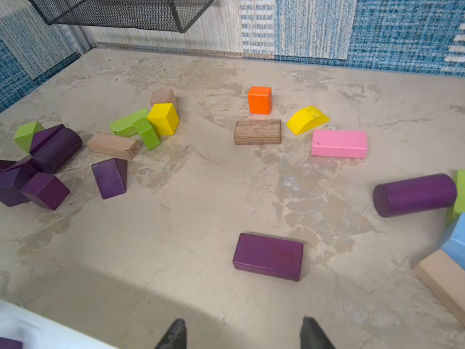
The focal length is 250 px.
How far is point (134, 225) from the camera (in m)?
0.279
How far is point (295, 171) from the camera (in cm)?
29.3
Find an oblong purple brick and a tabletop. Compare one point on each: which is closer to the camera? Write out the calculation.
Oblong purple brick: at (268, 256), depth ≈ 22.0 cm
Tabletop: at (193, 212), depth ≈ 27.8 cm
Comparison: 22.0 < 27.8
Closer to the camera: oblong purple brick
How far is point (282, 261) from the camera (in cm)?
21.6
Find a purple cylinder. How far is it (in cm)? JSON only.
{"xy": [415, 194], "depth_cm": 22.3}
